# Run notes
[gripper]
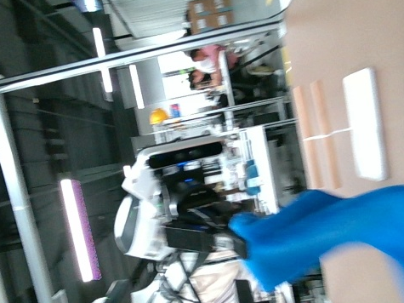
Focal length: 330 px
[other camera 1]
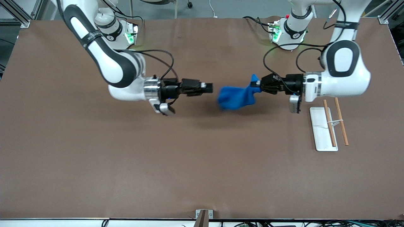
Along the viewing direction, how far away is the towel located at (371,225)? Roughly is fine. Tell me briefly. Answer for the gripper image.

Around 30 cm.

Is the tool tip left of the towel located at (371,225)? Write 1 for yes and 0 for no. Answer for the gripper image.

1

